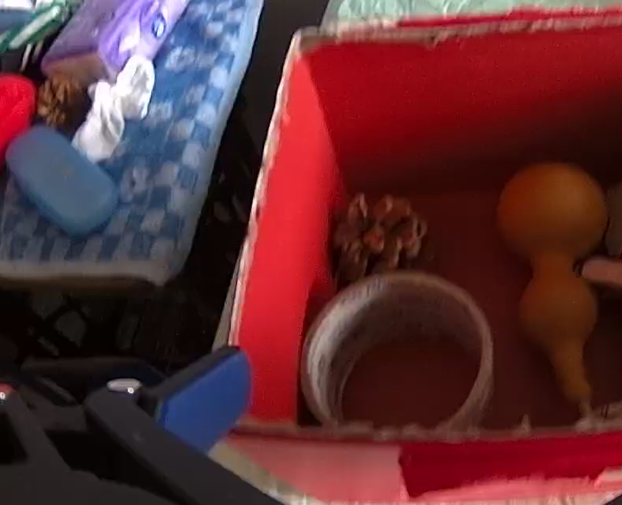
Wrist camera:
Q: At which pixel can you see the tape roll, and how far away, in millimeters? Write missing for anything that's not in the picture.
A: (398, 356), 317 mm
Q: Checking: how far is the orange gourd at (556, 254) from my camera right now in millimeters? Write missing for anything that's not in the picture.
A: Approximately 287 mm.
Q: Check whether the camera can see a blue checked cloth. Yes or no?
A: Yes
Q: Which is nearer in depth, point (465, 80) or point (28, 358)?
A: Should be point (465, 80).
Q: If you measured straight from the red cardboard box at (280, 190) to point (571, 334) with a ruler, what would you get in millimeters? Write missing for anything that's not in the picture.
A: Approximately 155 mm.
